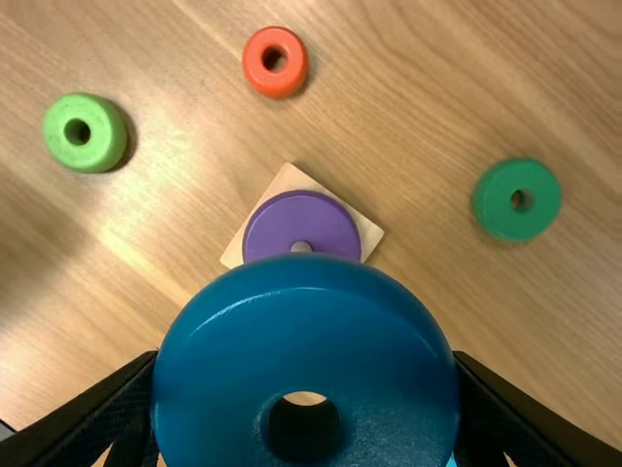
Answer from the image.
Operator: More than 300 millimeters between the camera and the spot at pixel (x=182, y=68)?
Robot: No
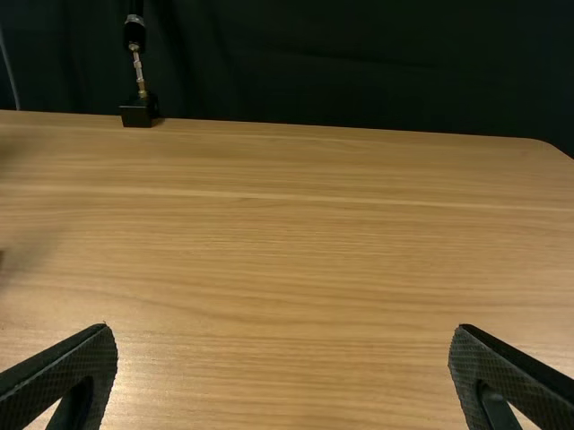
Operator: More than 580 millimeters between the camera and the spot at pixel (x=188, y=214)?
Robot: No
